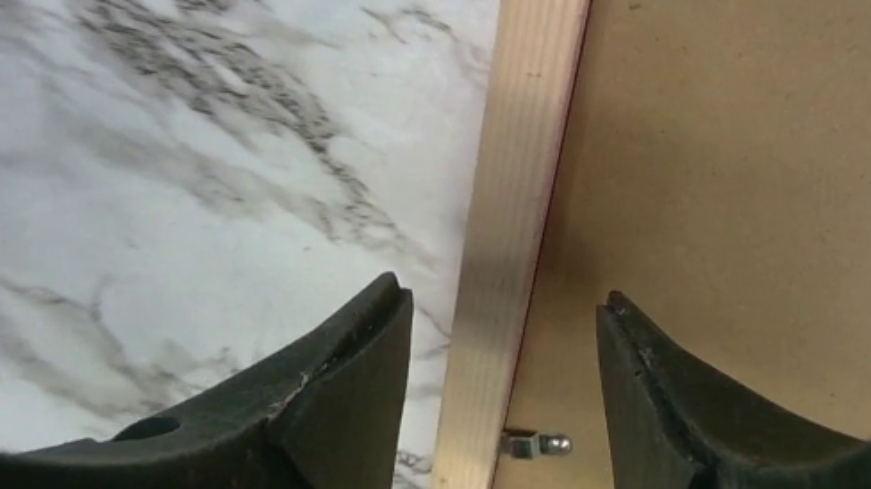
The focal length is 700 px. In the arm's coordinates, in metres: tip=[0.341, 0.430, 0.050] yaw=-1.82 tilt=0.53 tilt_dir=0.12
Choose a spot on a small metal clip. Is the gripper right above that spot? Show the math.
Small metal clip: at (516, 443)
Where the gripper would land: (509, 291)
Gap right in the image ≈ -0.002 m
Gap up in the image ≈ -0.050 m
Image right, in the arm's axes = (cos(yaw), sin(yaw)) = (cos(-1.82), sin(-1.82)) = (-0.247, -0.969)
Image up, in the arm's axes = (-sin(yaw), cos(yaw)) = (0.969, -0.247)
Move = gap right · image right + gap up · image up = -0.002 · (-0.247, -0.969) + (-0.050) · (0.969, -0.247) = (-0.048, 0.014) m
New position = tip + move = (0.341, 0.430) + (-0.048, 0.014) = (0.293, 0.444) m
Distance to move = √((-0.048)² + 0.014²) = 0.050 m
Lined up (within 0.02 m)? 0.050 ≥ 0.02, so no
